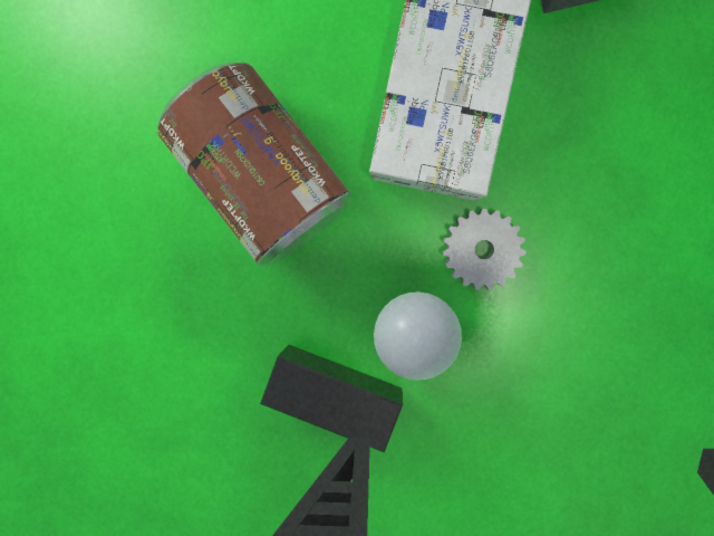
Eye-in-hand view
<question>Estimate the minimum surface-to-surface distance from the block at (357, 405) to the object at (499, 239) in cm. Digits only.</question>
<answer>8</answer>
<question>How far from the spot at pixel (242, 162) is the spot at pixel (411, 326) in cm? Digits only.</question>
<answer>14</answer>
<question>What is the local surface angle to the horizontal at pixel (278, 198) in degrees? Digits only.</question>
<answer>5</answer>
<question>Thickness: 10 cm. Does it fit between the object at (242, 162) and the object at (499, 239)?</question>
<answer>No.</answer>
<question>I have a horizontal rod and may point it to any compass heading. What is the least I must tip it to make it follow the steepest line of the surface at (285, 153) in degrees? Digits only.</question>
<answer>36</answer>
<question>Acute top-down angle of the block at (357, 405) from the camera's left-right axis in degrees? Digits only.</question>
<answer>20</answer>
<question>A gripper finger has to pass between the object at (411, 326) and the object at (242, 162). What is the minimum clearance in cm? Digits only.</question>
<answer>7</answer>
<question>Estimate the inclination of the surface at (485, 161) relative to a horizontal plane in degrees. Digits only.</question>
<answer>0</answer>
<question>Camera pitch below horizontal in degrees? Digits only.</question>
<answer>85</answer>
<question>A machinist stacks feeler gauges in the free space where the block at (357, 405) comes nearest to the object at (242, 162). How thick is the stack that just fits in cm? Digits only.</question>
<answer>6</answer>
